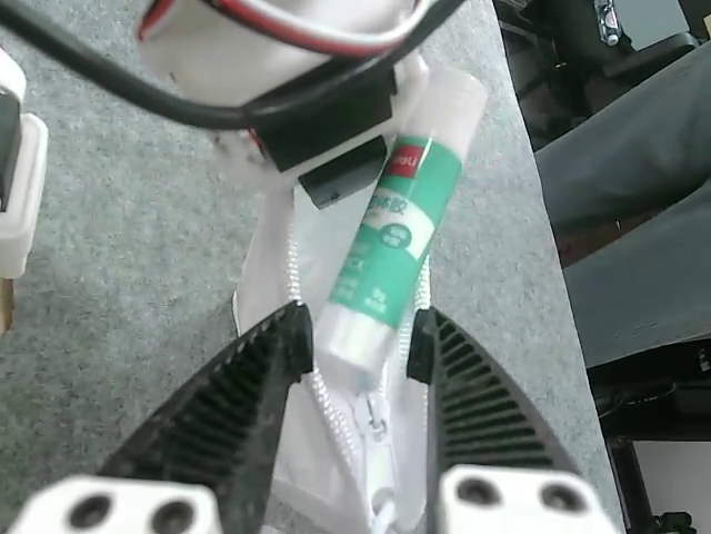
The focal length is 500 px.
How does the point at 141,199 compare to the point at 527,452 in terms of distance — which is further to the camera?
the point at 141,199

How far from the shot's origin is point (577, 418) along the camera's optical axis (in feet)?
1.545

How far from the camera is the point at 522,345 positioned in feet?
1.507

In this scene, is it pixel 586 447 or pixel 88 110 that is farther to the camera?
pixel 586 447

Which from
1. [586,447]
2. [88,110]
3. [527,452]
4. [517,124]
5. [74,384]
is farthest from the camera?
[517,124]

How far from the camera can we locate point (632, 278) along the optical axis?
74.7cm

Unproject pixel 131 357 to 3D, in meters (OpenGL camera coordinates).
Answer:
(-0.120, -0.053, -0.281)

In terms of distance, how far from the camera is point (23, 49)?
0.297m

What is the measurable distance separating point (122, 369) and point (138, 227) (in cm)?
8.4

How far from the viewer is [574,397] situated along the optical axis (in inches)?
18.78

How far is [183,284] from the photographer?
1.012ft

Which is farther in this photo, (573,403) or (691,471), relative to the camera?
(691,471)

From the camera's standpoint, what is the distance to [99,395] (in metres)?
0.267

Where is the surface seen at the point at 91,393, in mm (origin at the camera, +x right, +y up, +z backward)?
(-134, -69, -265)

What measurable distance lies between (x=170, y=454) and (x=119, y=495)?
0.012 metres

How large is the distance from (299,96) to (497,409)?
0.079 m

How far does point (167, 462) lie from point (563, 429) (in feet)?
1.479

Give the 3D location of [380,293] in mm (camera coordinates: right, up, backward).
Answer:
(10, -10, -157)

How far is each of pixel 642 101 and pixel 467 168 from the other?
415 millimetres

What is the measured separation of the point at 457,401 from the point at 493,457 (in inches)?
0.59

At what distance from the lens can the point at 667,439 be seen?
57.31 inches

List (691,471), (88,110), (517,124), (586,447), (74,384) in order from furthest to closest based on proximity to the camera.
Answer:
(691,471)
(517,124)
(586,447)
(88,110)
(74,384)

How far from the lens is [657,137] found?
0.705 meters
